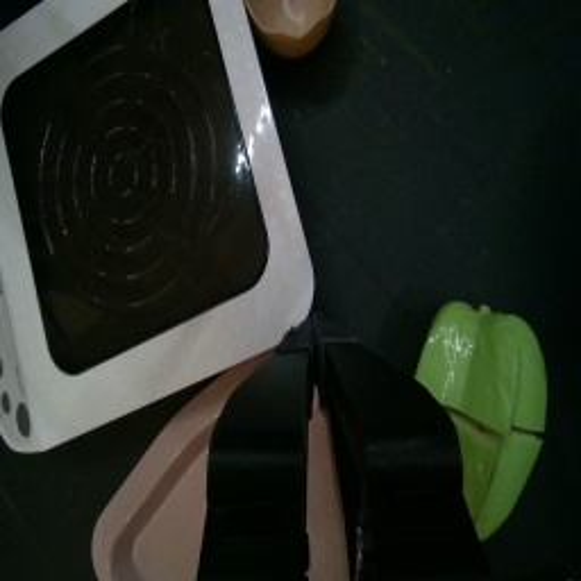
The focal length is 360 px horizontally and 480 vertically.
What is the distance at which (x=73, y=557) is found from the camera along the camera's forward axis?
19.0 cm

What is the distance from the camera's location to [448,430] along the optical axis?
2.88 inches

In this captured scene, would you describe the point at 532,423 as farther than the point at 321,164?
No

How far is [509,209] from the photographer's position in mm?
156

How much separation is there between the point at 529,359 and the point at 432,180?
70 mm

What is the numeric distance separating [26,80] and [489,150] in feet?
0.710

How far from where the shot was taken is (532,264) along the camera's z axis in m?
0.153

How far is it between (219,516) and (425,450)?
0.043m

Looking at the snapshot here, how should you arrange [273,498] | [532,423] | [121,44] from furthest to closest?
1. [121,44]
2. [532,423]
3. [273,498]

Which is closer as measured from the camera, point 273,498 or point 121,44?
point 273,498

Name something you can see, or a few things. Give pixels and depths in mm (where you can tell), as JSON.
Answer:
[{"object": "white-rimmed scale", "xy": [137, 216]}, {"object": "pink plate", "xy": [169, 489], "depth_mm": 175}, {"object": "green leaf-shaped toy", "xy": [489, 398], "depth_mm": 124}]

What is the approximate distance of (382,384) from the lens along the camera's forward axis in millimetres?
89

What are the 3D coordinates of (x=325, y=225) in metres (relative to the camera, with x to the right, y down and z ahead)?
(0.016, -0.023, 0.172)

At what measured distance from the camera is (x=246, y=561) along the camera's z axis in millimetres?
65

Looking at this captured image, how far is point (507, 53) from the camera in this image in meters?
0.160

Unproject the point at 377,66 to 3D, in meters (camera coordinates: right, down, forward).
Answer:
(0.041, -0.080, 0.172)

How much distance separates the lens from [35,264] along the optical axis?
161 mm

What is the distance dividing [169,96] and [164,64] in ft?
0.036
